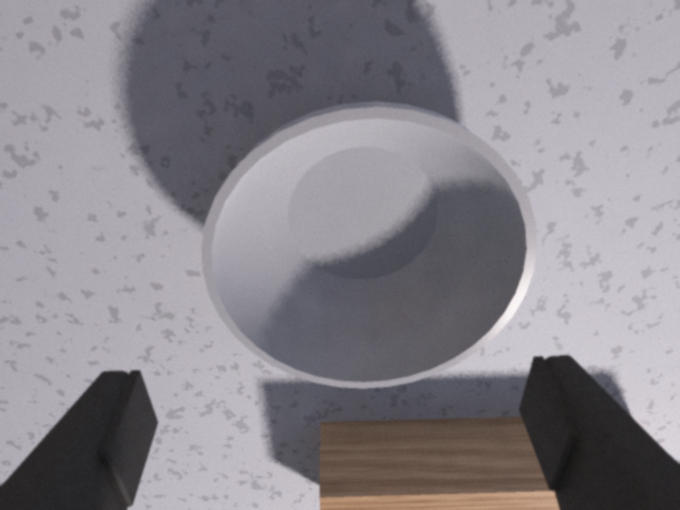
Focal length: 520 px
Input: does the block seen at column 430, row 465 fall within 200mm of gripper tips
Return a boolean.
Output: true
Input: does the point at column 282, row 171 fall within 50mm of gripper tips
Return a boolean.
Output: false
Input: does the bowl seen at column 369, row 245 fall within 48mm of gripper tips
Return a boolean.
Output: false
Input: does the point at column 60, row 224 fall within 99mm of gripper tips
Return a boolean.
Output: false
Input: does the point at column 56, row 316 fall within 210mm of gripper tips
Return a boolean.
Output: true
